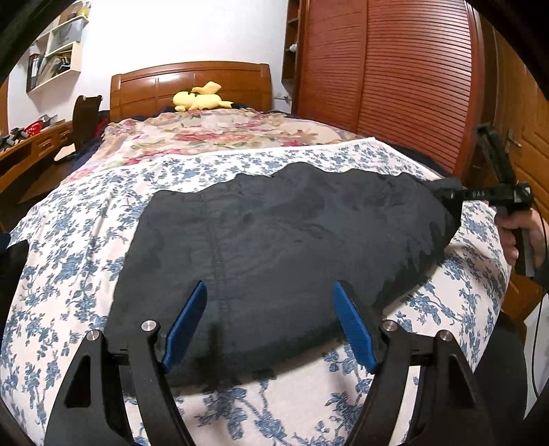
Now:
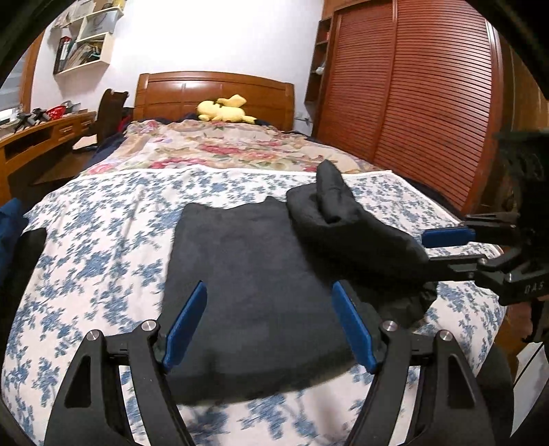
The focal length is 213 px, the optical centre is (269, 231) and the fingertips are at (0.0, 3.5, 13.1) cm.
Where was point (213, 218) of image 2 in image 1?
[180, 203]
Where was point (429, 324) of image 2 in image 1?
[424, 295]
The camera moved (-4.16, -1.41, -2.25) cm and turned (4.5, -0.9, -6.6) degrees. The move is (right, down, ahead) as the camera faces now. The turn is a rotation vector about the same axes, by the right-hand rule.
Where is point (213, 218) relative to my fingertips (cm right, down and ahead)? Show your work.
Match in image 1: (180, 203)
Lens distortion: too large to triangulate
Depth ~ 31.6 cm
Right of the camera ~ -8.5 cm
Down from the camera ~ -2.0 cm
Offset = (right, down, depth) - fingertips = (-8.5, -2.0, 31.6) - (0.0, 3.5, 13.1) = (-8.5, -5.5, 18.5) cm
Would the fingertips close on that exact spot? no
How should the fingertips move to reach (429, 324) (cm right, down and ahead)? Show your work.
Match in image 1: (424, 295)
Lens distortion: too large to triangulate
Depth ~ 20.7 cm
Right of the camera ~ 21.8 cm
Down from the camera ~ 12.6 cm
Offset = (right, down, depth) - fingertips = (21.8, 12.6, 20.7) - (0.0, 3.5, 13.1) = (21.8, 9.1, 7.6) cm
Would the fingertips close on that exact spot? no
